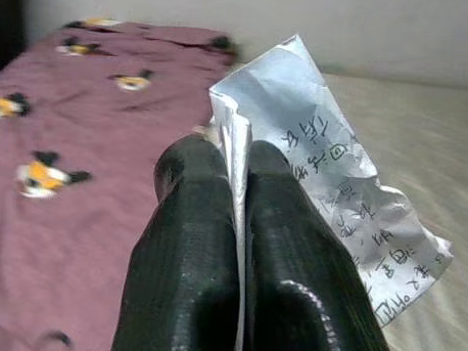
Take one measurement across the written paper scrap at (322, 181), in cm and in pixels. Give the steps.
Actual size ≈ 7.9 cm
Opposite edges: (240, 70), (411, 302)
Size in pixels = √((411 - 240)² + (302 - 70)²) = 288 px
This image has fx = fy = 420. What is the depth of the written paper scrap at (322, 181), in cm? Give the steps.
Distance from the camera = focal length × actual size / size in pixels = 420 × 7.9 / 288 = 11.5 cm
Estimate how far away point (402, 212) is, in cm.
11.5
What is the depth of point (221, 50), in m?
1.23
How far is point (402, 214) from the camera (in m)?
0.12
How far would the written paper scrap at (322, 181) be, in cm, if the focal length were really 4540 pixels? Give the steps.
Distance from the camera = focal length × actual size / size in pixels = 4540 × 7.9 / 288 = 124.5 cm
